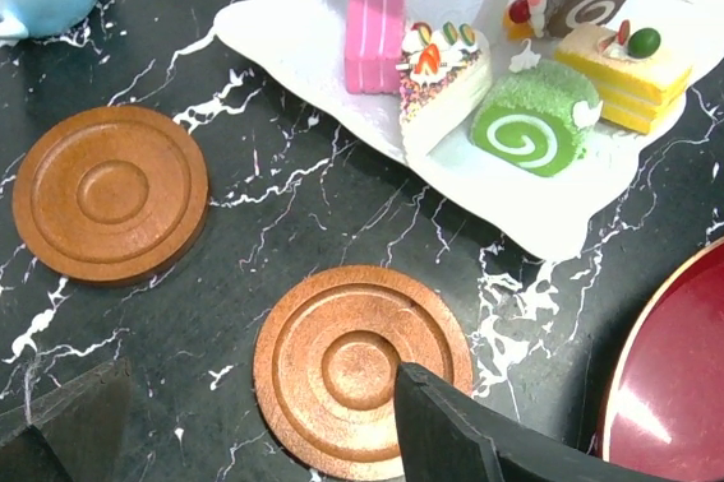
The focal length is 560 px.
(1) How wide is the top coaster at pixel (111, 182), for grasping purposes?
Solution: approximately 11cm
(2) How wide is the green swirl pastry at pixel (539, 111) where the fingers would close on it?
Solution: approximately 5cm
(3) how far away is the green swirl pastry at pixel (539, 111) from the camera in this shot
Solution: approximately 28cm
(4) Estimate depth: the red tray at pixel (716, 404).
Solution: approximately 28cm
